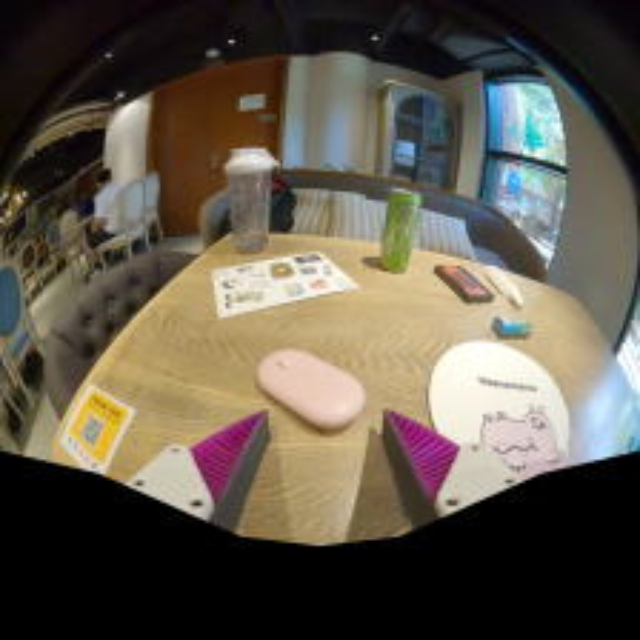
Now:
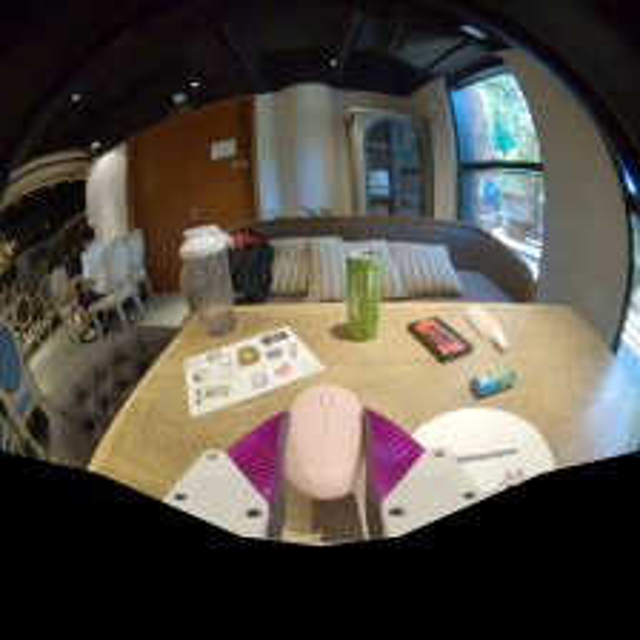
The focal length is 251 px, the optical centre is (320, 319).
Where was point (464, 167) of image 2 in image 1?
[491, 153]
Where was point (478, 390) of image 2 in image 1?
[501, 329]
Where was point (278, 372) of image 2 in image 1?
[313, 285]
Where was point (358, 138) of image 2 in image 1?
[390, 108]
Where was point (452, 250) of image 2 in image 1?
[470, 226]
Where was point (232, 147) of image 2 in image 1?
[262, 101]
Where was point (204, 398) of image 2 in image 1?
[234, 302]
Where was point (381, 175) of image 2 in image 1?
[408, 146]
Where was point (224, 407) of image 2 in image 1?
[256, 309]
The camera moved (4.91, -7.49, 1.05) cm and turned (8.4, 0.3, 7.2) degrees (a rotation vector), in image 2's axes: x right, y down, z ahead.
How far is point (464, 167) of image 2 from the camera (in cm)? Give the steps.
Match in image 1: (491, 153)
Lens distortion: too large to triangulate
Depth ≈ 171.7 cm
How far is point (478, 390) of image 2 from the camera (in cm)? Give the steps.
Match in image 1: (501, 329)
Lens distortion: too large to triangulate
Depth ≈ 29.0 cm
